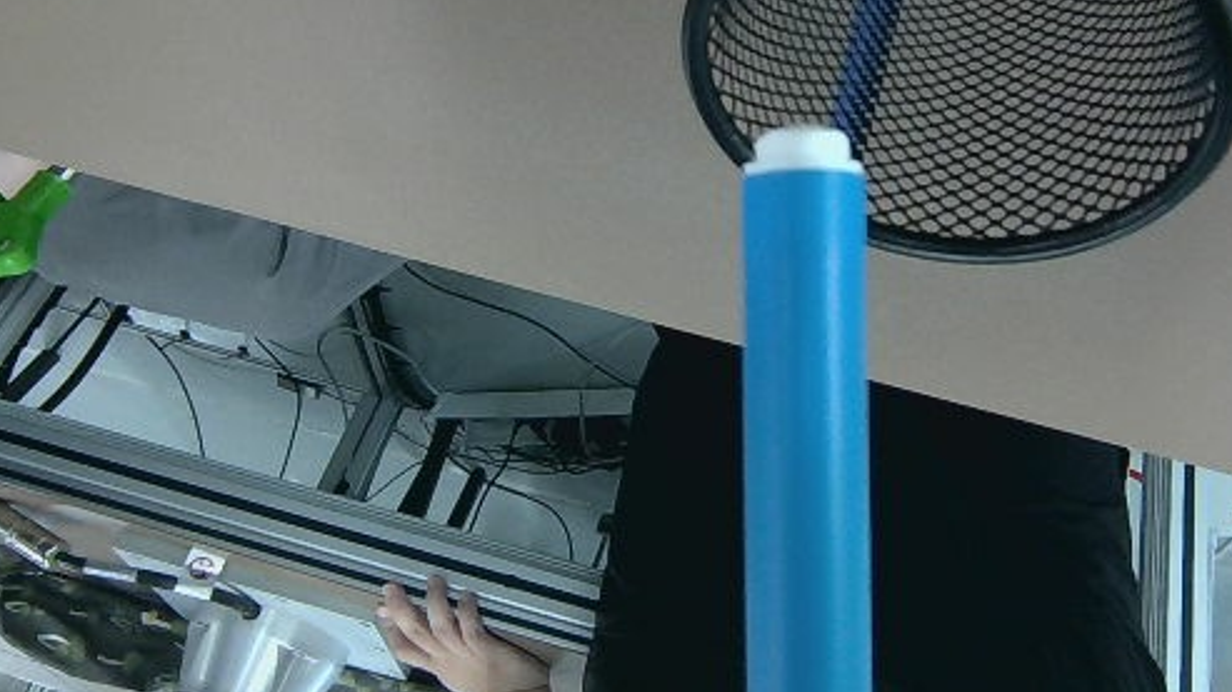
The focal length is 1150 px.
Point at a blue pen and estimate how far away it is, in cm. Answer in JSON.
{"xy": [808, 513], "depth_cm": 12.0}
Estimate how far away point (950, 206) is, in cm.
23.1
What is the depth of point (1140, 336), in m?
0.389
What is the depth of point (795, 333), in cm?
11.9
